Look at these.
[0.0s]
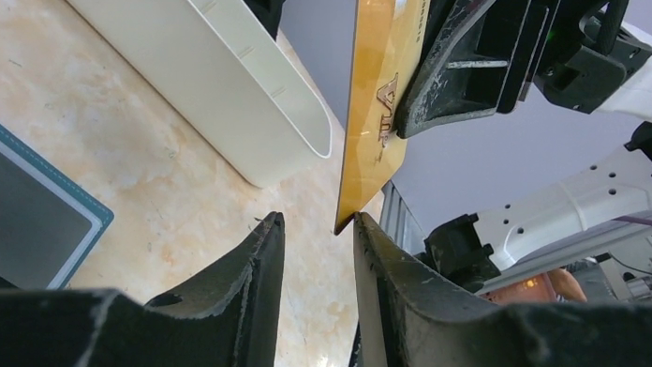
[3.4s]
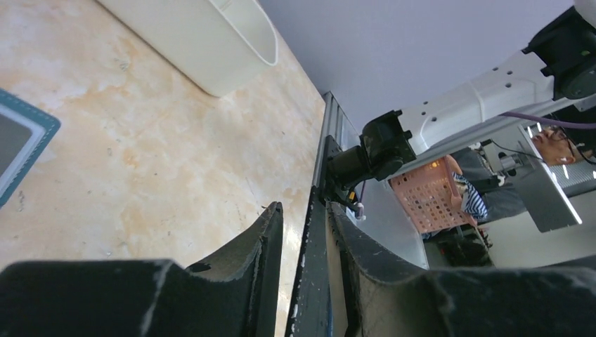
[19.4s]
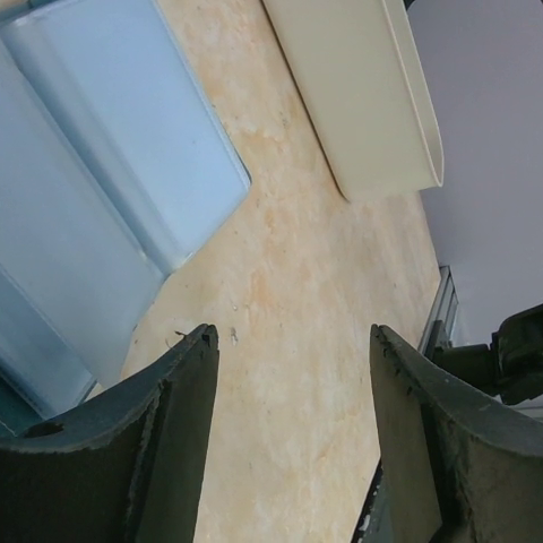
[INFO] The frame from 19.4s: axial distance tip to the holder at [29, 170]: 3.0 cm
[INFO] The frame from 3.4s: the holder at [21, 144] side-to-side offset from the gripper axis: Left by 14.7 cm
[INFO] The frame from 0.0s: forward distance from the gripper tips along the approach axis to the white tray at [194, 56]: 19.4 cm
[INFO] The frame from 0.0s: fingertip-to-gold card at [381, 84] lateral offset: Right by 1.9 cm
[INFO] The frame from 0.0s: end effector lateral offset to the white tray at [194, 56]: Left by 9.8 cm
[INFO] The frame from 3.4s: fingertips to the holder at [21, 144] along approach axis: 2.9 cm
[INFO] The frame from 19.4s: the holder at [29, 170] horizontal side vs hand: Left
